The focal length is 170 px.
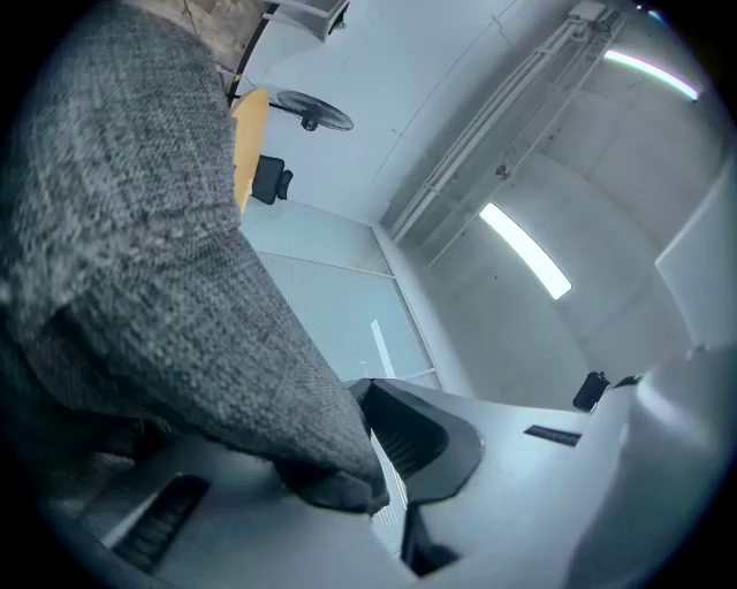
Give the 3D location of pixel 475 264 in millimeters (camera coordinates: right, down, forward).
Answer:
(1531, -418, 2279)

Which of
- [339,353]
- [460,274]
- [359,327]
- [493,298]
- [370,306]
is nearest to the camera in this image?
[339,353]

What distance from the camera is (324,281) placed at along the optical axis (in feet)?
4.623

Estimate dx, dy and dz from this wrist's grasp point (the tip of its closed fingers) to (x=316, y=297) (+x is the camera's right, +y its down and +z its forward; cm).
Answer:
(-41.0, -1.8, 116.4)

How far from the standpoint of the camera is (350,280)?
1.589 meters

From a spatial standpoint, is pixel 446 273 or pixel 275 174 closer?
pixel 275 174

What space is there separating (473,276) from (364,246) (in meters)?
1.608

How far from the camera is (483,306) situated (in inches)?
83.62

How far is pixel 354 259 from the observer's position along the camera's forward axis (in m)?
1.800

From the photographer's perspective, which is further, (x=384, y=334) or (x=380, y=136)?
(x=380, y=136)

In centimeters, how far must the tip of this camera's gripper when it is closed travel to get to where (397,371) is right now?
127.5

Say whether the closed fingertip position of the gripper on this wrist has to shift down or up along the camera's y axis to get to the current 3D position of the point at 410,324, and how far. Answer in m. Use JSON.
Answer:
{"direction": "down", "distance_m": 0.262}

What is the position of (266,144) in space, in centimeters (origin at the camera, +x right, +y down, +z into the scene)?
(-112.1, -162.2, 137.9)

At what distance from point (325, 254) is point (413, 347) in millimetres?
1194

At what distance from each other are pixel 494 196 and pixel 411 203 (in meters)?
1.298

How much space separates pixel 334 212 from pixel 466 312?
236.8 cm

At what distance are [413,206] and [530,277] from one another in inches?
70.05

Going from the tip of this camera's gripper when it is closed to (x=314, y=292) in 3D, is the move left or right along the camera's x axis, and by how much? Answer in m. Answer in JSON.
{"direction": "left", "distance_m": 0.425}

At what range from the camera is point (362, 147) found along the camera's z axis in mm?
1766

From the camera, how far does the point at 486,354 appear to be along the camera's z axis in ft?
6.471

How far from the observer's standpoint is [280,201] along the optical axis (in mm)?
1754

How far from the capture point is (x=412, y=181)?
2320 millimetres

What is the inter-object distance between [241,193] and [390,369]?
1.636 m

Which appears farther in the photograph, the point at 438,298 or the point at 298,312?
the point at 438,298

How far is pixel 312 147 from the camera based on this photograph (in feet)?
5.223

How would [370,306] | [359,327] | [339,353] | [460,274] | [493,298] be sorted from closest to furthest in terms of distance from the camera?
1. [339,353]
2. [359,327]
3. [370,306]
4. [493,298]
5. [460,274]

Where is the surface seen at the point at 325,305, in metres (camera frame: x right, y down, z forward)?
(-0.332, 0.096, 1.278)
